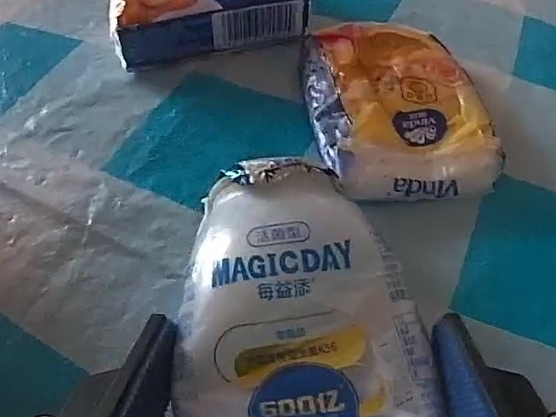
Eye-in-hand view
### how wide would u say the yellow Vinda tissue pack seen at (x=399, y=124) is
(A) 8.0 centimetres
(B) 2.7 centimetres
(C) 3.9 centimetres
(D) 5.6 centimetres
D

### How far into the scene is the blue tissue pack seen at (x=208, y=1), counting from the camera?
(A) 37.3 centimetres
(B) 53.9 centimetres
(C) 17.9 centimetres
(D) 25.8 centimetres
C

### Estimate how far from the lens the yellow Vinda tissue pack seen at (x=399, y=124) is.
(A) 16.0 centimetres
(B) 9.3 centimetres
A

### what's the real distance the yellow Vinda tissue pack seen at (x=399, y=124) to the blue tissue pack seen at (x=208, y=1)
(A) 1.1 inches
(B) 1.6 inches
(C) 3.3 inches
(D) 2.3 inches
C

